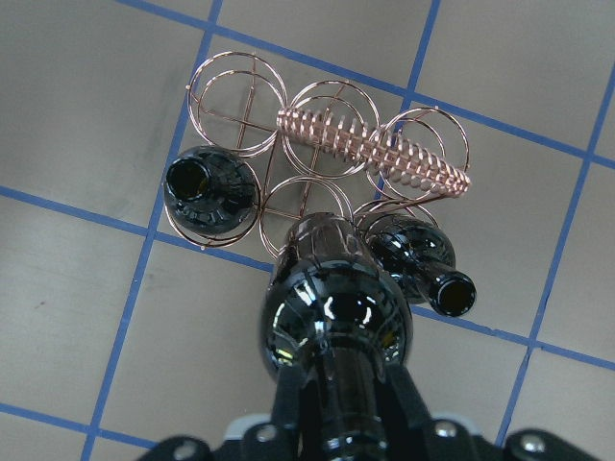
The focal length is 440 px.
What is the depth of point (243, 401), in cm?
52.0
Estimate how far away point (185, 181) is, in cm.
25.0
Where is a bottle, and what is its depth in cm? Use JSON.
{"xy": [209, 186], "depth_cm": 25.1}
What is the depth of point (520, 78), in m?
0.521
